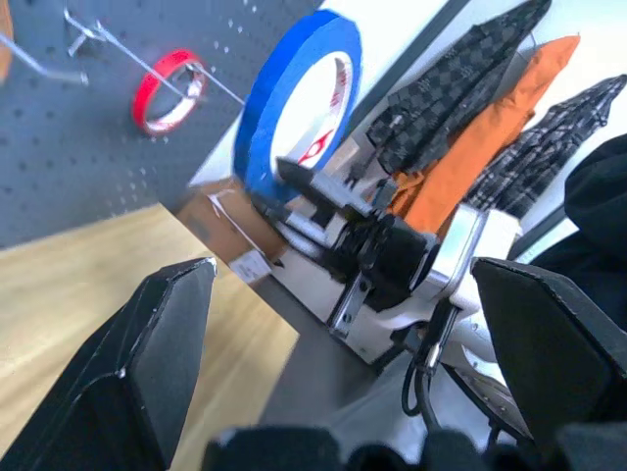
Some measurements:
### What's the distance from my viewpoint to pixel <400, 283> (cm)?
Its depth is about 20.4 cm.

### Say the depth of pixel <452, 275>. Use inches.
I'd estimate 6.7 in.

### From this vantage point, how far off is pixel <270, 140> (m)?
I'd estimate 0.191 m.

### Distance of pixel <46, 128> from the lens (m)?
0.275 m or so.

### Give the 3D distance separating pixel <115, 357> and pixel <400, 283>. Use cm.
It comes to 16.2 cm.

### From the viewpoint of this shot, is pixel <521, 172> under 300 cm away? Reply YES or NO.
YES

